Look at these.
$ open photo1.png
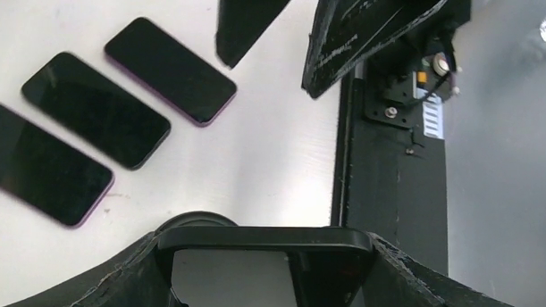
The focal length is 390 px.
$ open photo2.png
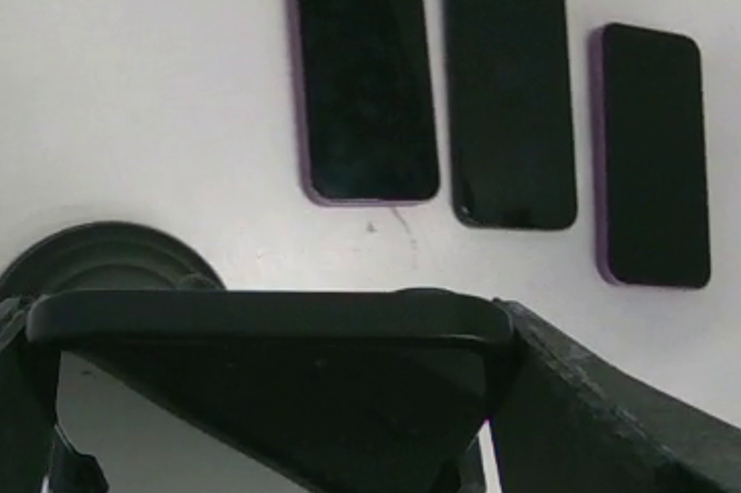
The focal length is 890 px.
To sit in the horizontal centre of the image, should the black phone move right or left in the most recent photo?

Left

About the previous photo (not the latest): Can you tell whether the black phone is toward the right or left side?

Left

